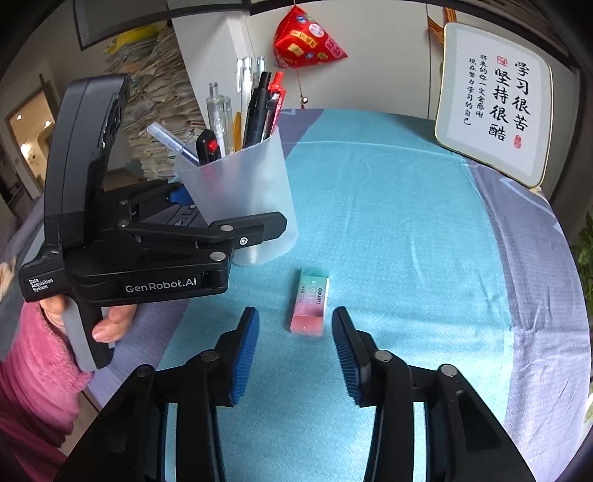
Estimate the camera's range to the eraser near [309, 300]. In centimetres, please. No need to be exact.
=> 14
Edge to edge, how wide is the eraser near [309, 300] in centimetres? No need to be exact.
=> 2
